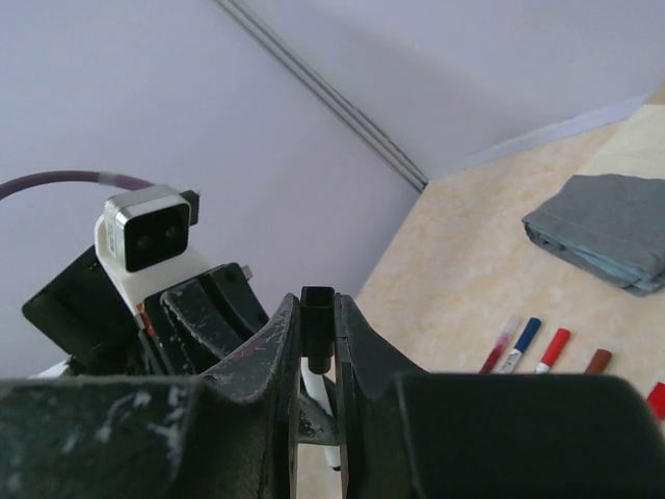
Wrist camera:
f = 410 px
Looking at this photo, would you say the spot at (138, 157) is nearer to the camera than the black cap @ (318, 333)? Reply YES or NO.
NO

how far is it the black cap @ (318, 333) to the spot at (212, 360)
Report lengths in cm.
about 11 centimetres

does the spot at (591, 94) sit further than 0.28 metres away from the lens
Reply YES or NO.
YES

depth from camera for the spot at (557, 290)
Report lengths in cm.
about 46 centimetres

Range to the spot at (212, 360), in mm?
about 227 millimetres

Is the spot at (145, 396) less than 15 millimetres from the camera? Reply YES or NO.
NO

